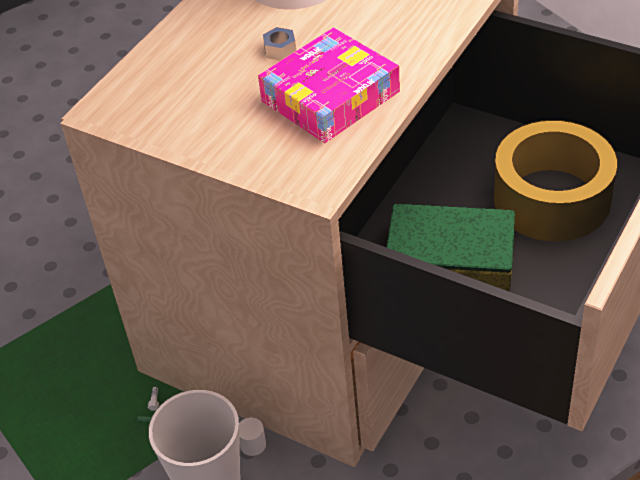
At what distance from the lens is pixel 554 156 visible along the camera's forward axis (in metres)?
1.07

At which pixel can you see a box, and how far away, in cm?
(329, 84), 90.2 cm

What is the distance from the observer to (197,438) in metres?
1.06

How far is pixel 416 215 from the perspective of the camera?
101.4 centimetres

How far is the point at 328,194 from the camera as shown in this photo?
2.823 feet

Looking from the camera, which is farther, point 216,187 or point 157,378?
point 157,378

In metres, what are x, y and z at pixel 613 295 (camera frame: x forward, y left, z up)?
(0.809, -0.203, -0.038)

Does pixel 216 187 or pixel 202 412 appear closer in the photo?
pixel 216 187

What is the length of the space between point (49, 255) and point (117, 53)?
359mm

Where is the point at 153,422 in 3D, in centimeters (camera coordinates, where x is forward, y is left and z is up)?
(100.8, 14.4, -15.7)

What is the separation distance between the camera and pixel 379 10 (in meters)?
1.01

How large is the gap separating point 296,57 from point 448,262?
0.694 feet

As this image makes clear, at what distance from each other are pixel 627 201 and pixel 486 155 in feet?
0.45

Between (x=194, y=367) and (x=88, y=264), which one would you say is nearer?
(x=194, y=367)

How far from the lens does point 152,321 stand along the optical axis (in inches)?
42.94

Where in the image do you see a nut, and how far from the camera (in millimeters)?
[279,43], 986 millimeters

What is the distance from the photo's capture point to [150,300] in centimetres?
106.4

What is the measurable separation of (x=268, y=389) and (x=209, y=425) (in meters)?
0.06

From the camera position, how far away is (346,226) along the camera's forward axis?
1.02m
